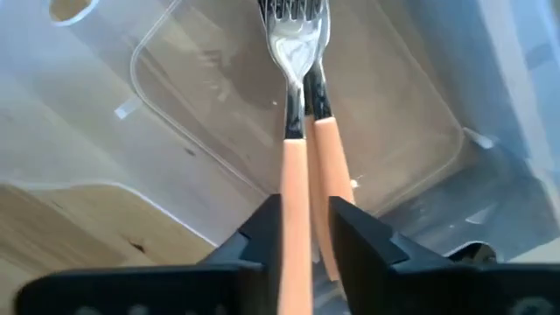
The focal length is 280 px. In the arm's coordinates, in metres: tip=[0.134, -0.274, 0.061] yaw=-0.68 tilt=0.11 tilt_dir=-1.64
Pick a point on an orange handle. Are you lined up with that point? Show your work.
Orange handle: pixel (296, 252)
Going straight down, the gripper lands at: (312, 205)
Gap right in the image ~ -0.006 m
Gap up in the image ~ -0.015 m
Image right, in the arm's axes = (cos(yaw), sin(yaw)) = (cos(-0.68), sin(-0.68)) = (0.778, -0.629)
Image up, in the arm's axes = (-sin(yaw), cos(yaw)) = (0.629, 0.778)
Move = gap right * image right + gap up * image up = -0.006 * (0.778, -0.629) + (-0.015) * (0.629, 0.778) = (-0.014, -0.008) m
Goal = tip + move = (0.134, -0.274) + (-0.014, -0.008) = (0.120, -0.282) m
Length of the move = sqrt((-0.014)**2 + (-0.008)**2) = 0.016 m
Lined up (within 0.02 m)? 0.016 < 0.02, so yes
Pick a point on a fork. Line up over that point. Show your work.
Fork: pixel (292, 18)
Going straight down, the gripper lands at: (312, 205)
Gap right in the image ~ -0.004 m
Gap up in the image ~ 0.066 m
Image right, in the arm's axes = (cos(yaw), sin(yaw)) = (cos(-0.68), sin(-0.68)) = (0.778, -0.629)
Image up, in the arm's axes = (-sin(yaw), cos(yaw)) = (0.629, 0.778)
Move = gap right * image right + gap up * image up = -0.004 * (0.778, -0.629) + 0.066 * (0.629, 0.778) = (0.038, 0.054) m
Goal = tip + move = (0.134, -0.274) + (0.038, 0.054) = (0.172, -0.220) m
Length of the move = sqrt(0.038**2 + 0.054**2) = 0.066 m
Lined up to begin with (within 0.02 m)? 0.066 >= 0.02, so no
